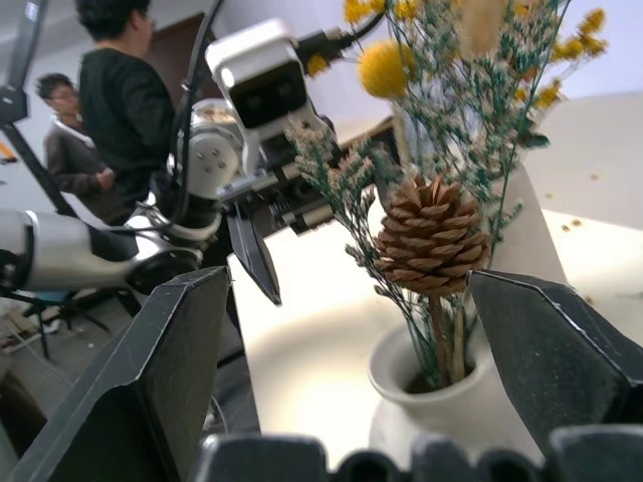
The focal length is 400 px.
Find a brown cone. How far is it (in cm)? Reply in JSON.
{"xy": [429, 241], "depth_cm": 14.0}
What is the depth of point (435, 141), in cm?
19.6
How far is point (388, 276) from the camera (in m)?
0.155
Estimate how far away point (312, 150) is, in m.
0.236
